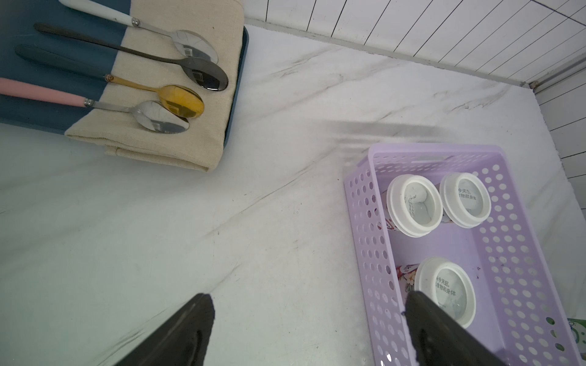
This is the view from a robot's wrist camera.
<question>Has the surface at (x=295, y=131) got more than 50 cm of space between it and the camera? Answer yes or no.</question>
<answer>No</answer>
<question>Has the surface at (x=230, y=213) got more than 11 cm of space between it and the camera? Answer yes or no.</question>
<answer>Yes</answer>
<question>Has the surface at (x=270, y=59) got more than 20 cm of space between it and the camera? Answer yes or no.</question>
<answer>Yes</answer>
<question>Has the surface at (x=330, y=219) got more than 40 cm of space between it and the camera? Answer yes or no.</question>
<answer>No</answer>
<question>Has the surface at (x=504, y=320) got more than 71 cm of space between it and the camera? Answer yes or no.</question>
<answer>No</answer>
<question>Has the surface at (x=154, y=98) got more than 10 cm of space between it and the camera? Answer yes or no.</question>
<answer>Yes</answer>
